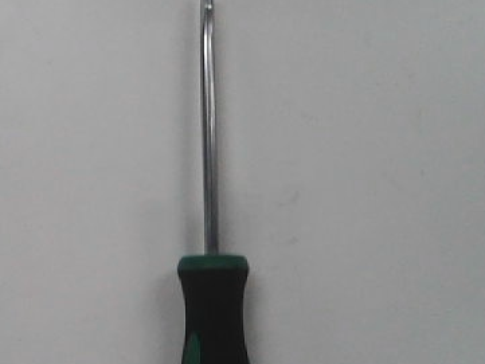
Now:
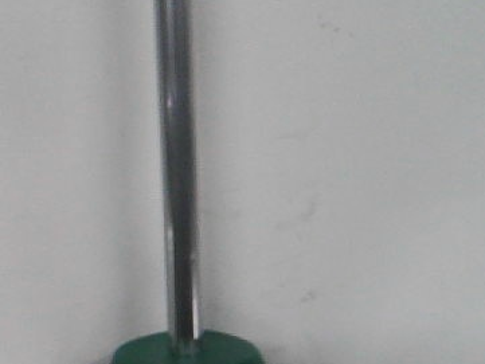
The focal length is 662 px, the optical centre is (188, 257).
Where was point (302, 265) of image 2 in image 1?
[305, 227]
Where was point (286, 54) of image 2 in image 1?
[303, 129]
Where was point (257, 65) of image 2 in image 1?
[290, 132]
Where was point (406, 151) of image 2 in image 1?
[358, 177]
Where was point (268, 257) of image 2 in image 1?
[289, 221]
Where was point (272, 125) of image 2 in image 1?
[295, 159]
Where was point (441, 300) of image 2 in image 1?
[373, 250]
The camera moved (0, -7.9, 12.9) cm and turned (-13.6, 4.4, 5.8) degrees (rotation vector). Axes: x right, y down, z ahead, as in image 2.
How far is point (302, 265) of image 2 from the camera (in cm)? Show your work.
Match in image 1: (305, 227)
Lens distortion: small
Without the rotation = (305, 227) rotated by (13.6, -4.4, -5.8) degrees = (245, 56)
Parallax in y = 56 − 265 = -209 px
Pixels from centre = 56 − 257 = -201 px
Depth = (focal length × move down − pixels from centre × move ahead) / parallax = (662 × (-7.9) − (-201) × 12.9) / (-209) = (-5229.8 − (-2592.9)) / (-209) = -2636.9 / (-209) = 12.6 cm
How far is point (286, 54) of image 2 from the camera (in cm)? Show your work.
Match in image 1: (303, 129)
Lens distortion: small
Without the rotation = (303, 129) rotated by (13.6, -4.4, -5.8) degrees = (235, -52)
Parallax in y = -52 − 54 = -106 px
Pixels from centre = -52 − 257 = -309 px
Depth = (focal length × move down − pixels from centre × move ahead) / parallax = (662 × (-7.9) − (-309) × 12.9) / (-106) = (-5229.8 − (-3986.1)) / (-106) = -1243.7 / (-106) = 11.7 cm
